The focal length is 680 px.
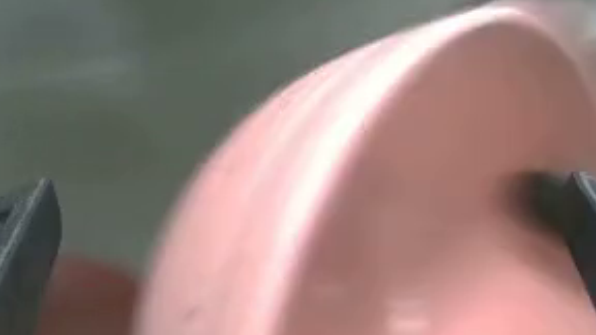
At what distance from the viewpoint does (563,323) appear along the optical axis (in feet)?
0.56

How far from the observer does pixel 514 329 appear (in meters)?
0.17

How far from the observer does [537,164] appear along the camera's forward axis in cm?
16.2

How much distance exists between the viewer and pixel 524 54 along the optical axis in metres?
0.14

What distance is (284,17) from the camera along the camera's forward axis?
1.607 feet

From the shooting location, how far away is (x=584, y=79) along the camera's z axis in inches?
5.97

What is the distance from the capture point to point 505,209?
0.17m

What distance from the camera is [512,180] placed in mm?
163

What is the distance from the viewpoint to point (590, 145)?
16.1cm
